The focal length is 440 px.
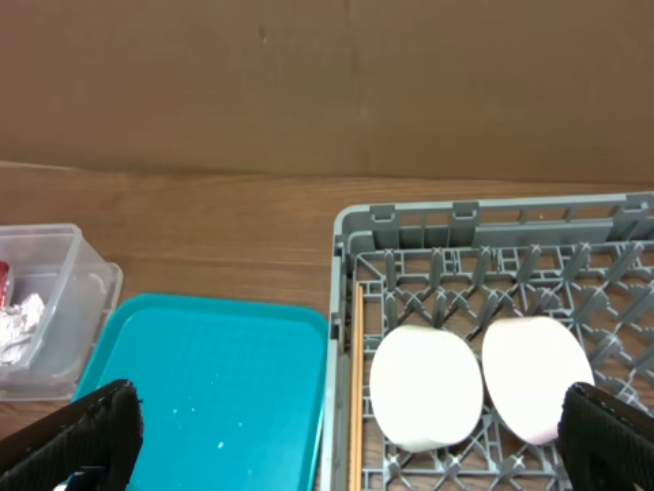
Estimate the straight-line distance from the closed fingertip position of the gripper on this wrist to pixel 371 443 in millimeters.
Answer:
409

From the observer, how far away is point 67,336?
53.9 centimetres

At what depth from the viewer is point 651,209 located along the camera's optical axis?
496 millimetres

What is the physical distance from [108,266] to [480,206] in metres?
0.50

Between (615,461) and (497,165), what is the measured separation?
594mm

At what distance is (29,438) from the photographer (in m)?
0.07

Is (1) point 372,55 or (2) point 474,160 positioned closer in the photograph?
(1) point 372,55

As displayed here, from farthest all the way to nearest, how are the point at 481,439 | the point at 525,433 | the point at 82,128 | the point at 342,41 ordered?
the point at 82,128 → the point at 342,41 → the point at 481,439 → the point at 525,433

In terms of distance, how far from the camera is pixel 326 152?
0.66 meters

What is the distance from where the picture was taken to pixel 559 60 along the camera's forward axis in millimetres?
466

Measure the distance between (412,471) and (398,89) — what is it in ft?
1.41

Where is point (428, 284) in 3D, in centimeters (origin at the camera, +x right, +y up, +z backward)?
(12.9, -4.9, -55.2)

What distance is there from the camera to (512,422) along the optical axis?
0.38 meters

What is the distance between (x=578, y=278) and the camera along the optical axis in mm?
529

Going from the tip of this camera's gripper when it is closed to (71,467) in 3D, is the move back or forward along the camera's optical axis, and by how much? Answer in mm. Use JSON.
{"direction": "back", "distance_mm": 19}

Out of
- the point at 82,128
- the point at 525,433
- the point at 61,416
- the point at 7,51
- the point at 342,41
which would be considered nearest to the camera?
the point at 61,416

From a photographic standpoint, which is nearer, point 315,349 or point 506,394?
point 506,394

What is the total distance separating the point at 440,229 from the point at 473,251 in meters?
0.06

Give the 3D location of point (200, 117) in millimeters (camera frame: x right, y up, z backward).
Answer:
(-180, 184, -644)

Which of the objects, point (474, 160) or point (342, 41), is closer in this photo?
point (342, 41)

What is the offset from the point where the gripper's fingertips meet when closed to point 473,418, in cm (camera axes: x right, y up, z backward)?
(12.7, -12.0, -29.5)

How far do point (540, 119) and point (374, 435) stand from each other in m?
0.42

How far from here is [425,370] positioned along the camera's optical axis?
0.40m

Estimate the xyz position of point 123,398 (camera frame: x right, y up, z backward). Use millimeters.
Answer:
(-41, -31, -91)

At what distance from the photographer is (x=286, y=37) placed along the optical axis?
508 mm

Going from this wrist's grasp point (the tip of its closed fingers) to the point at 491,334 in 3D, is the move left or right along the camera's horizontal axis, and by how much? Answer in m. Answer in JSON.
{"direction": "right", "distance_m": 0.152}

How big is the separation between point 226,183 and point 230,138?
8.3 cm
